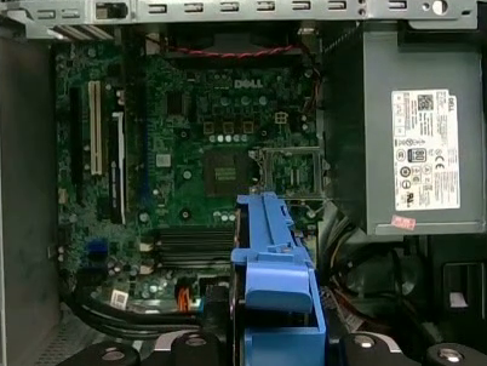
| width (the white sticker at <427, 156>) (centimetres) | 4.2 |
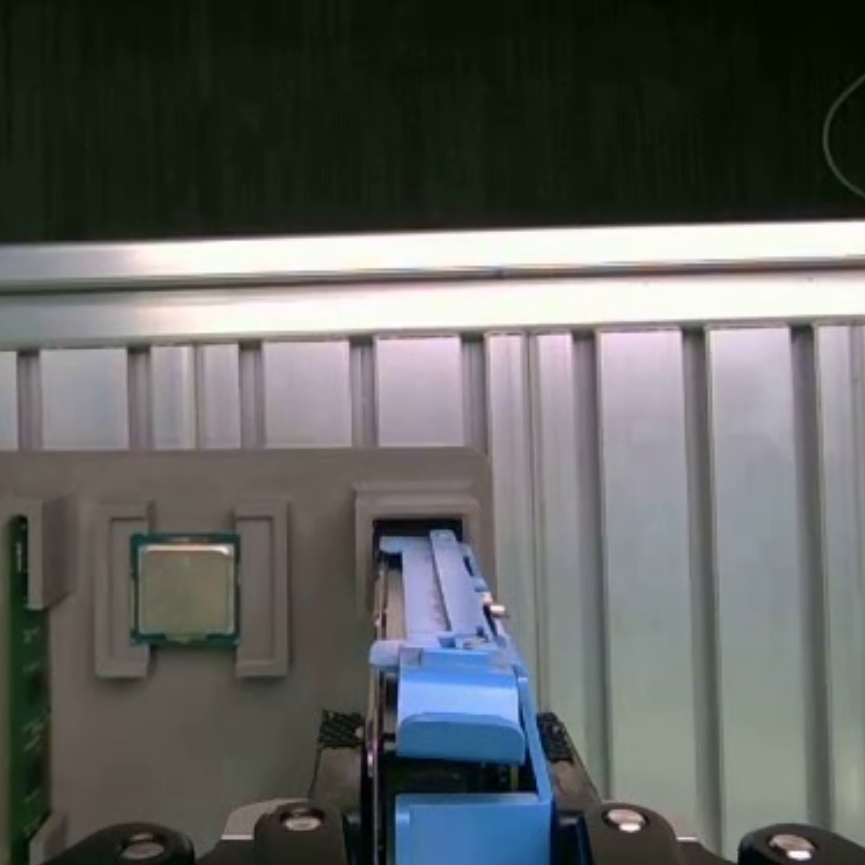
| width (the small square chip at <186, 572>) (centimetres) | 3.5 |
